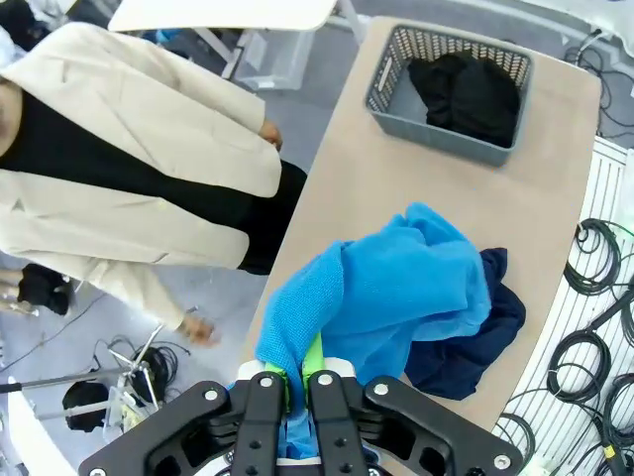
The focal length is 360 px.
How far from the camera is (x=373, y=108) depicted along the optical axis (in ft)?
2.30

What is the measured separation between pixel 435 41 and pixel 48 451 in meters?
2.20

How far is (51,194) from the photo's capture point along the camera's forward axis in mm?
491

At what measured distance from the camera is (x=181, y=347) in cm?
195.2

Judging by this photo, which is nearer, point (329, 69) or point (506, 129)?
point (506, 129)

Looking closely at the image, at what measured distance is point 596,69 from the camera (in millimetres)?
1281

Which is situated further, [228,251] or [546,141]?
[228,251]

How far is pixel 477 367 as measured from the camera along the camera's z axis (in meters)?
0.59

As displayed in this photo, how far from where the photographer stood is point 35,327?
266.0cm

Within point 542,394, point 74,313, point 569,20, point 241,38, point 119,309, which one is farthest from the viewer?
point 74,313

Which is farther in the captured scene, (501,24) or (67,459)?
(67,459)

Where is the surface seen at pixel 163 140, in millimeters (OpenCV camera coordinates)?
(-286, -189, 618)

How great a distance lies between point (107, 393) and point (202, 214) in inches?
89.25

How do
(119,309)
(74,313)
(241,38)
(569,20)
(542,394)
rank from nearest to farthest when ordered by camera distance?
(542,394)
(569,20)
(241,38)
(119,309)
(74,313)

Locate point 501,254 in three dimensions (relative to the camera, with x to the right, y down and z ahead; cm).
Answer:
(35.0, 2.5, 62.1)

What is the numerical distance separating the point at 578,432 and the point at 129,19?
215.0 centimetres

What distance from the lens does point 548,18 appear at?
1368 millimetres

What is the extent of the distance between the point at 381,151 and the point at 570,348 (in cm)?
65.1

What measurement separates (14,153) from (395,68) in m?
0.77

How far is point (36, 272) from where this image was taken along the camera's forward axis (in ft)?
7.16

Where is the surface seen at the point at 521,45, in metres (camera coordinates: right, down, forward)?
(1.062, -1.013, 1.457)

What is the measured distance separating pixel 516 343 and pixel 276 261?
550 millimetres

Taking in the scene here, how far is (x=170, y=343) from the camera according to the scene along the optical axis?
198.8cm
